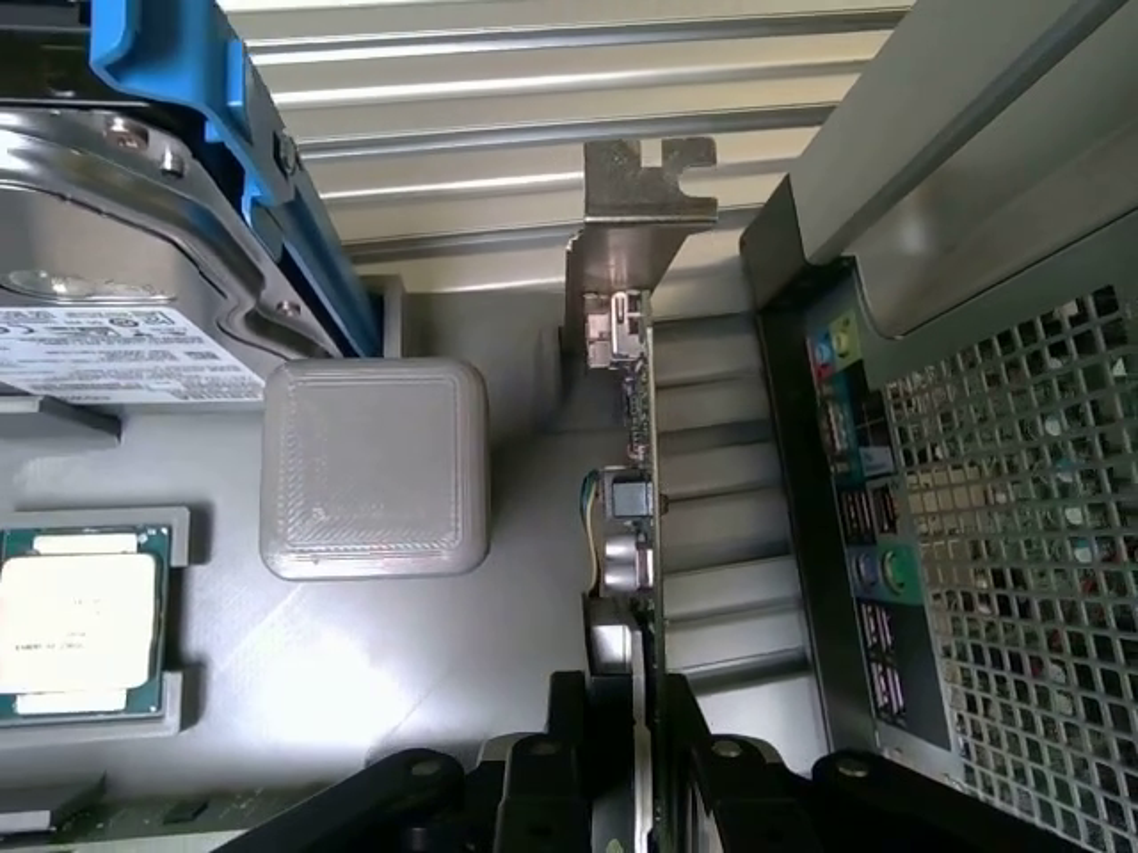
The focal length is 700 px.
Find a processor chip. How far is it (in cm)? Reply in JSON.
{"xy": [72, 613], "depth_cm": 19.6}
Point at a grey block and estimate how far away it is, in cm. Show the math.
Position in the image: (374, 470)
Opposite edges: (262, 469), (489, 469)
Apparent size = 489 - 262 = 227 px
Actual size: about 2.9 cm
Depth = focal length * actual size / apparent size = 700 * 2.9 / 227 = 8.9 cm
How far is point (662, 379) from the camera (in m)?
0.25
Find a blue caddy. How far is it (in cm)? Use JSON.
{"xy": [123, 267], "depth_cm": 11.3}
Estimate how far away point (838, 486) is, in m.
0.23
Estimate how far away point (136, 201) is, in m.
0.10
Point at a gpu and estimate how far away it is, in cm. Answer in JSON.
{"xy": [633, 514], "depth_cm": 13.3}
